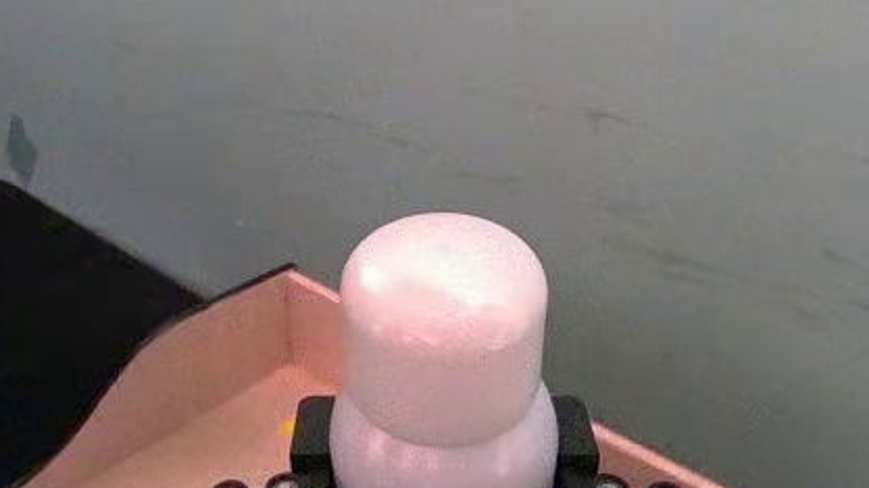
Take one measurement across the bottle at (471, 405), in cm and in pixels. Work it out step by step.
Real size ~ 3.8 cm
Endpoints: (334, 410), (551, 403)
Size in the image = sqrt((551 - 334)**2 + (410 - 403)**2) = 217 px
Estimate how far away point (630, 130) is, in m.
0.36
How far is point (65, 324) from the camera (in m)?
0.60
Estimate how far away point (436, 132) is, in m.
0.44
